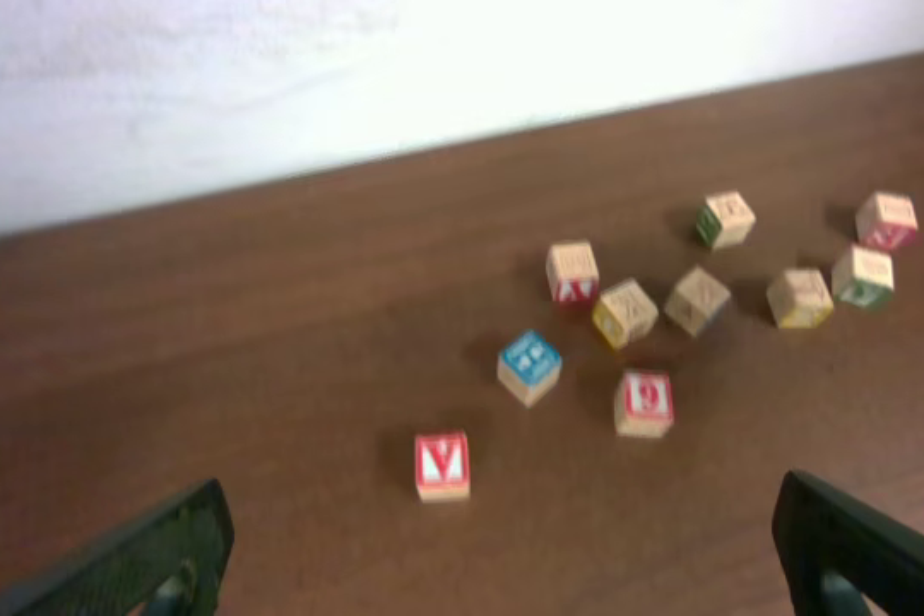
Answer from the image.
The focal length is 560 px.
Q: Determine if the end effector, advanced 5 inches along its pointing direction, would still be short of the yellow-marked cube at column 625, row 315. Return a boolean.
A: True
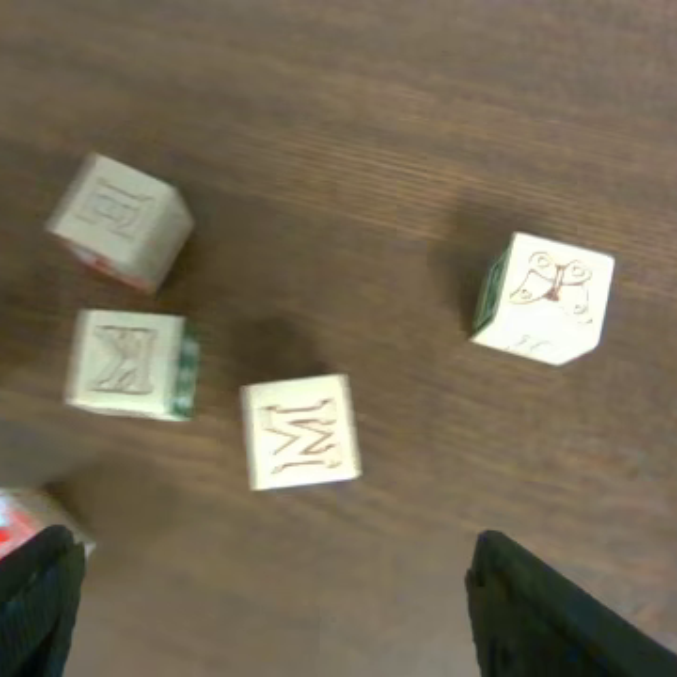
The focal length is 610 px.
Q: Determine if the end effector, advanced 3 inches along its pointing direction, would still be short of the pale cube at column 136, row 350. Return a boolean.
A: True
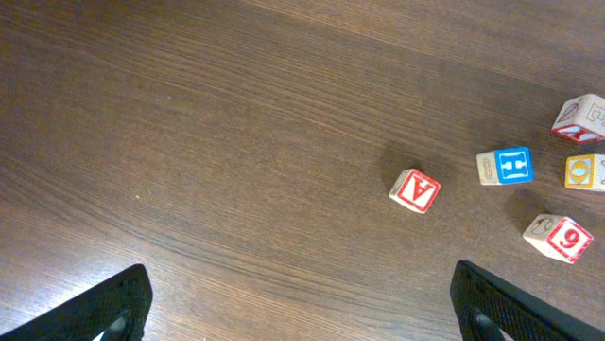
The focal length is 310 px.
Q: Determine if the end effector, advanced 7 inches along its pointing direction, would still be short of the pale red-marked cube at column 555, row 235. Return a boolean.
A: False
